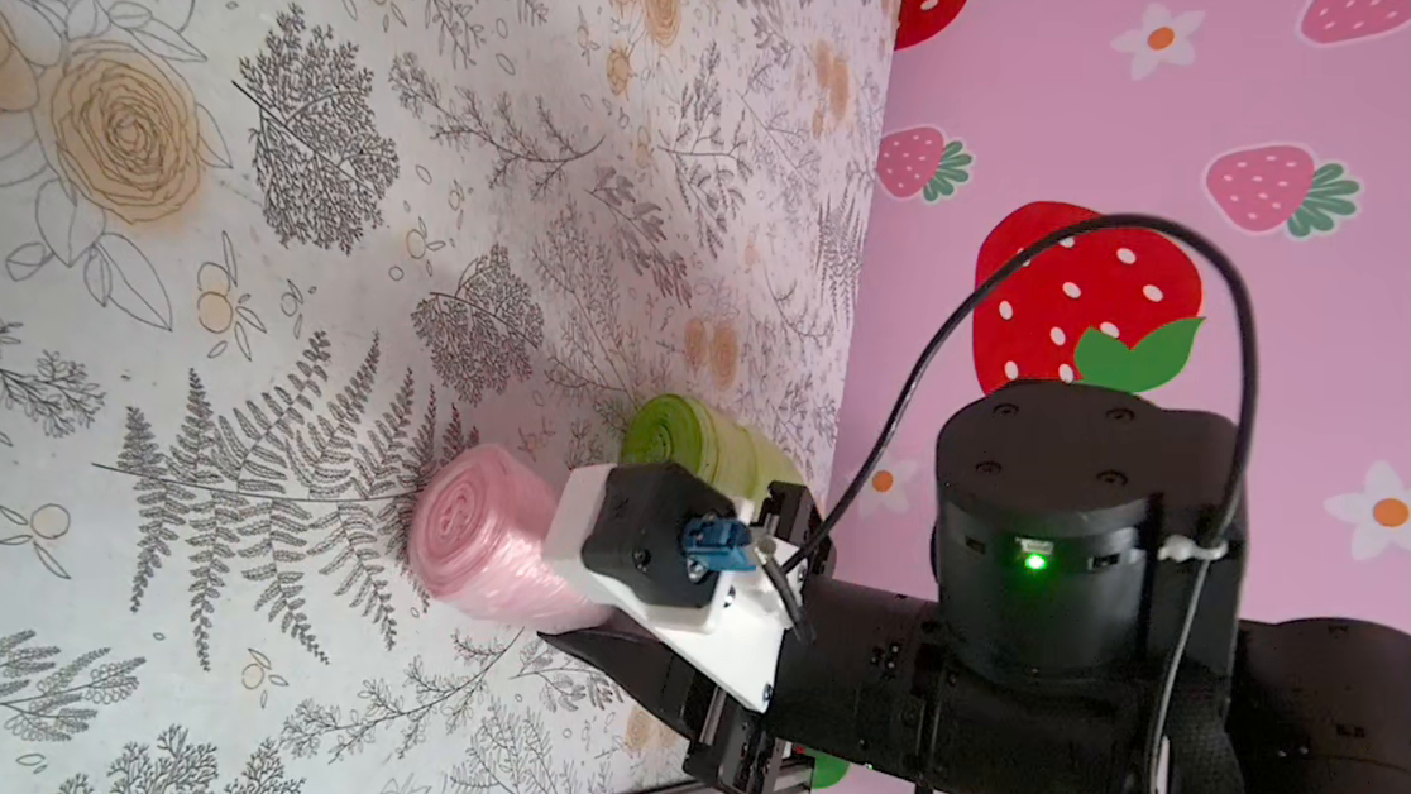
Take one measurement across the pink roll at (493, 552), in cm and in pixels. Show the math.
Real size: about 6.2 cm
Edge pixels: (454, 459), (527, 629)
Apparent size = sqrt((527 - 454)^2 + (629 - 459)^2) = 185 px
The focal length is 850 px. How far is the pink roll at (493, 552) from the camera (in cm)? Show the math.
Distance from the camera = focal length * real size / apparent size = 850 * 6.2 / 185 = 28.5 cm
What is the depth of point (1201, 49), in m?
0.652
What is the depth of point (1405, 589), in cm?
54.6
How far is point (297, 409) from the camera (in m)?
0.258
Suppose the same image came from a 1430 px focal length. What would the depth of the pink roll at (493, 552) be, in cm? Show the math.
Distance from the camera = focal length * real size / apparent size = 1430 * 6.2 / 185 = 47.9 cm
